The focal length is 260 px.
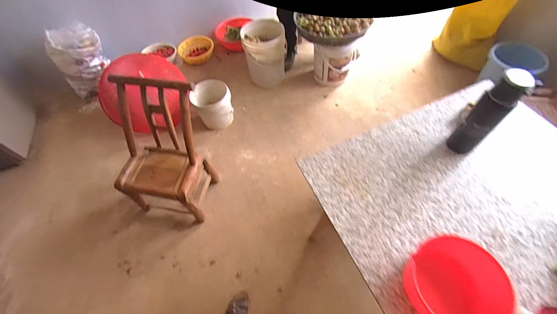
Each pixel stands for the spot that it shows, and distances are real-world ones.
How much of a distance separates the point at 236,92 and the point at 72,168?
3.814 ft

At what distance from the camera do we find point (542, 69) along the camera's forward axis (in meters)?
1.39

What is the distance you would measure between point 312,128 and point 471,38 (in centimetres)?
120.3

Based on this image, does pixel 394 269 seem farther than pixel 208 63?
No

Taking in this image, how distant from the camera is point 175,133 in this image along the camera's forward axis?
122.7 centimetres

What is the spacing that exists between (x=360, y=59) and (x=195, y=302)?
6.205 ft

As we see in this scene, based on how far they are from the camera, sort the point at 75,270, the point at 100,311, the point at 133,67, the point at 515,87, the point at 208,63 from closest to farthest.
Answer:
the point at 515,87 < the point at 100,311 < the point at 75,270 < the point at 133,67 < the point at 208,63

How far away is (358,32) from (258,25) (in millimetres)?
680

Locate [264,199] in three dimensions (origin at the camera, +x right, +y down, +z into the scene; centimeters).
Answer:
(-8.0, 23.7, 142.7)

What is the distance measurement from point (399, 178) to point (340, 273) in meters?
0.63

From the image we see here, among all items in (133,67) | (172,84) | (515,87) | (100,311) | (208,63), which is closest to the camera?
(515,87)

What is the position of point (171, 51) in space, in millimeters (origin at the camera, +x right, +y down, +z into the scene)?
(-888, -877, 2130)

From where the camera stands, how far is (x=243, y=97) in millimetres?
1855

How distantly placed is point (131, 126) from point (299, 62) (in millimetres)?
1372

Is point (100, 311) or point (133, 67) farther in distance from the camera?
point (133, 67)

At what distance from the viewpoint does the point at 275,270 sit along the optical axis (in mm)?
1216

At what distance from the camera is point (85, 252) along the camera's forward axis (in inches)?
54.36

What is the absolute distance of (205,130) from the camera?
1.69 meters

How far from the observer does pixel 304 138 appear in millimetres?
1610

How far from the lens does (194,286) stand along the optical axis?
1.21 m

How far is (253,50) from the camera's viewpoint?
5.536 feet

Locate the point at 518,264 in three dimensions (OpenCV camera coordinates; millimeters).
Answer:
(571, 257, 611)

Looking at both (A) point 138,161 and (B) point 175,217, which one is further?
(B) point 175,217
